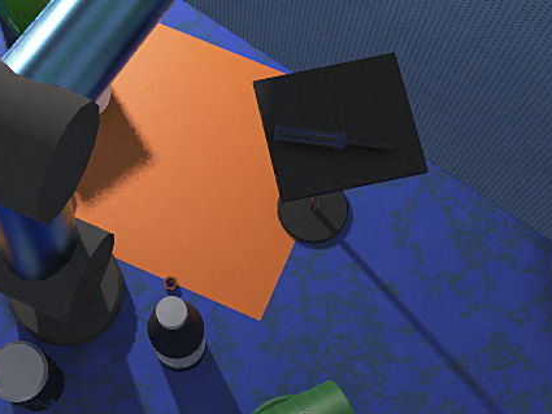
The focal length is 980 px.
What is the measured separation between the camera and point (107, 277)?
1144 mm

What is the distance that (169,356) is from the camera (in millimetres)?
1028

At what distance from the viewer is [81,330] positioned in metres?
1.12

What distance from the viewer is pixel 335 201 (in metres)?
1.22

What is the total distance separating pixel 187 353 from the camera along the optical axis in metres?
1.02

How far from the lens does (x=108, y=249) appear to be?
102.0 cm

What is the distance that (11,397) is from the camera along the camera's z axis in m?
1.01

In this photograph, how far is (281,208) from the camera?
1.21 m

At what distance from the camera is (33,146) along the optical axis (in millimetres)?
705
